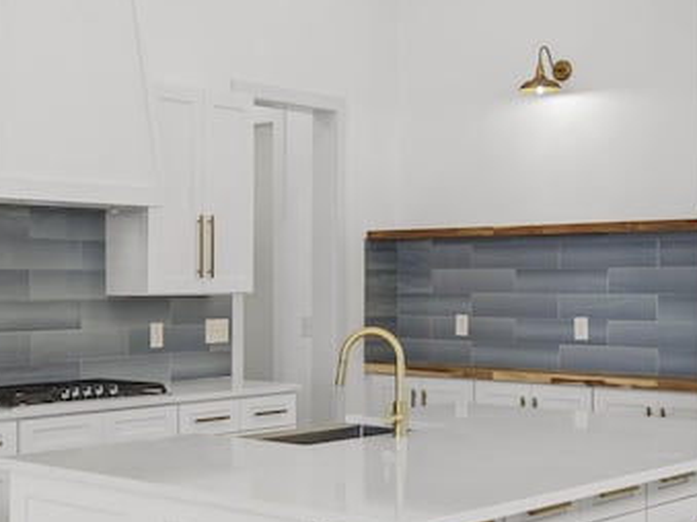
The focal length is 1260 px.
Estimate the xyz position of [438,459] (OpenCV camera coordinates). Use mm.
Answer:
(244, 538, 3421)

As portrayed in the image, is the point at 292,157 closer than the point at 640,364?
No

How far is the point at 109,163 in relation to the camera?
208 inches

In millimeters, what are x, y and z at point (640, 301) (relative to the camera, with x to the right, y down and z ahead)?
(1437, 200, 6324)

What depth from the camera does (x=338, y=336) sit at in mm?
7077

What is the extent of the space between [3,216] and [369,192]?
8.47 ft

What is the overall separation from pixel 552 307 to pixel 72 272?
2.52m

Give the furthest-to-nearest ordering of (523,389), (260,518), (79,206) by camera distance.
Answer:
(523,389) > (79,206) > (260,518)

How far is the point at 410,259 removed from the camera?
7278mm

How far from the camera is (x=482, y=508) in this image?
8.97 feet

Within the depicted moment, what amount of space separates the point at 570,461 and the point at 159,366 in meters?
3.05

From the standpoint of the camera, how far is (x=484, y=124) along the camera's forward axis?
7.22 metres

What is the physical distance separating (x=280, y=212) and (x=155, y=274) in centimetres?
193

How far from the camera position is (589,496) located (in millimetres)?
3252

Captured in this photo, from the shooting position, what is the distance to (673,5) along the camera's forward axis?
659cm

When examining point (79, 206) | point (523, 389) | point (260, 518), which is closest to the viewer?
point (260, 518)

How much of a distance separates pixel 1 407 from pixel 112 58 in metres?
1.55

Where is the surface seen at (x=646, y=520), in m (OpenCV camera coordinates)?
(0.89, 0.78, 3.82)

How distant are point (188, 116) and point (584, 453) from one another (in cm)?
288

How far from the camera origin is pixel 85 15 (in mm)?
5176

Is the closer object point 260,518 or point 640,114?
point 260,518

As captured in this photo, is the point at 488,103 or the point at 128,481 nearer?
the point at 128,481

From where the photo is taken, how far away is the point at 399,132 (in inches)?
297
